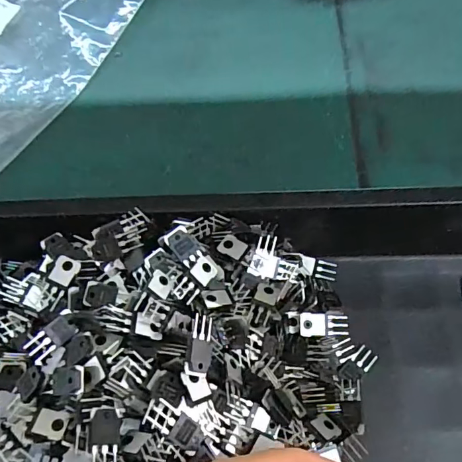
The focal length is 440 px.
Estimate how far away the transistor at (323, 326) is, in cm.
30.9
